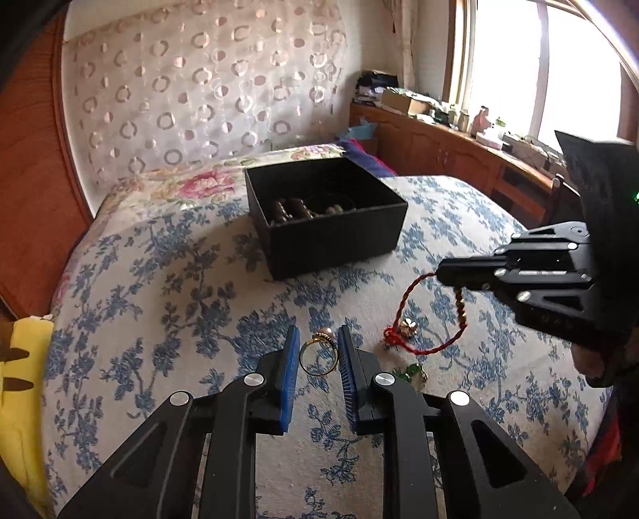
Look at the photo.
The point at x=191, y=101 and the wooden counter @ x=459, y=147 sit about 1881 mm from each other.
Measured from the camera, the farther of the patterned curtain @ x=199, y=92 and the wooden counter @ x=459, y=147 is the patterned curtain.
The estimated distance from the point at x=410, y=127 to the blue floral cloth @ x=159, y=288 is 1762 mm.
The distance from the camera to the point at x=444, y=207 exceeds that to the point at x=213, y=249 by 88 mm.
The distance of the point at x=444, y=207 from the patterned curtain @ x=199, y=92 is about 1936 mm.
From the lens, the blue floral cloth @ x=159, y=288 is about 196 mm away.
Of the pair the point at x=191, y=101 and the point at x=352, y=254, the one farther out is the point at x=191, y=101.
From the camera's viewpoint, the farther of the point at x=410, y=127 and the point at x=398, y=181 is the point at x=410, y=127.
